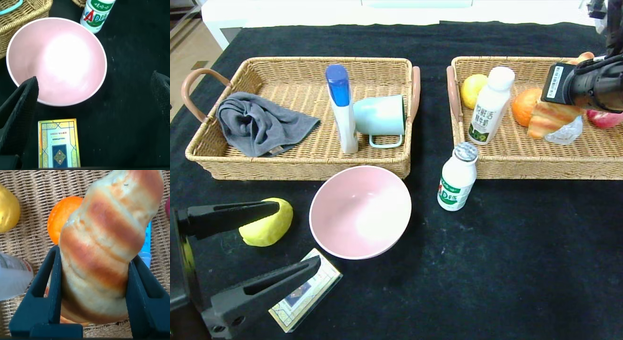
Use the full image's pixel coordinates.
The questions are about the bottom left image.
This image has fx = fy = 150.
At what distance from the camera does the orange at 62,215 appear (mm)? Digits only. 179
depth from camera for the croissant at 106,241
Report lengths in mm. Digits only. 84
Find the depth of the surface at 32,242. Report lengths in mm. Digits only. 243
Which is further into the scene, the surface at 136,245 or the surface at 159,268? surface at 159,268
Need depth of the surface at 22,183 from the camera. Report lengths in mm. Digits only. 257
